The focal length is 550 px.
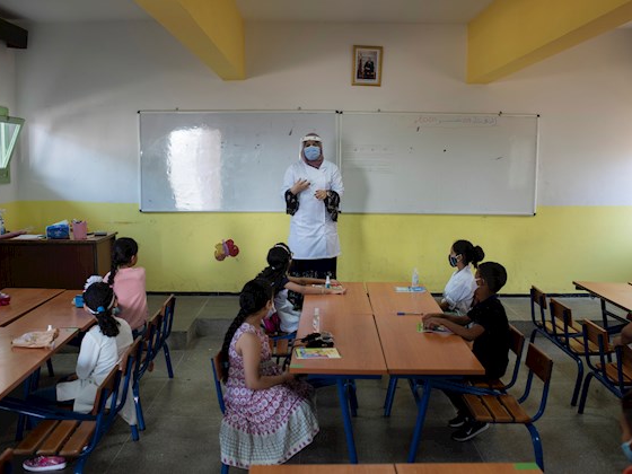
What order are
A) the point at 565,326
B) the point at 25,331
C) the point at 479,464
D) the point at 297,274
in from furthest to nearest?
1. the point at 297,274
2. the point at 565,326
3. the point at 25,331
4. the point at 479,464

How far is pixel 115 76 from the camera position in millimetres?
6289

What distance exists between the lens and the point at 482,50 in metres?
5.68

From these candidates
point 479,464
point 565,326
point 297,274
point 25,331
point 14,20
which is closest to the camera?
point 479,464

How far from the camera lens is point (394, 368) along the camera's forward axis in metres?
2.82

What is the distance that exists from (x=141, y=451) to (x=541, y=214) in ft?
16.6

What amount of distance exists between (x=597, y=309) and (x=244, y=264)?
4.03 m

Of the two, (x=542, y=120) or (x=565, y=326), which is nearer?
(x=565, y=326)

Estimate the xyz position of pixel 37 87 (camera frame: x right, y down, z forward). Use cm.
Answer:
(-319, -172, 635)

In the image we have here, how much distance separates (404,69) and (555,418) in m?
3.99

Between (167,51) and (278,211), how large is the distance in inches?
86.3

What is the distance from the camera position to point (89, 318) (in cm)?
370

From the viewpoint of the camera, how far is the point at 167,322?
4393mm

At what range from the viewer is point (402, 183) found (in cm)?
638

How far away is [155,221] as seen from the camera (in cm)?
650

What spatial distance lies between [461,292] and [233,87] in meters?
3.62

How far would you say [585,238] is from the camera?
6.48 meters

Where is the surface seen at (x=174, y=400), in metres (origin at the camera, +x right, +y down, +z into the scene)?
(-1.07, 1.23, 4.17)

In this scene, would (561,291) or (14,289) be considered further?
(561,291)

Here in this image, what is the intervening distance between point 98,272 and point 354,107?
3261 millimetres

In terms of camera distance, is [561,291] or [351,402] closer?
[351,402]

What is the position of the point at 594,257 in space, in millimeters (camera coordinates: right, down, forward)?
(3297, 247, 6504)

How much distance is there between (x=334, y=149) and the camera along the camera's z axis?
6.31 m
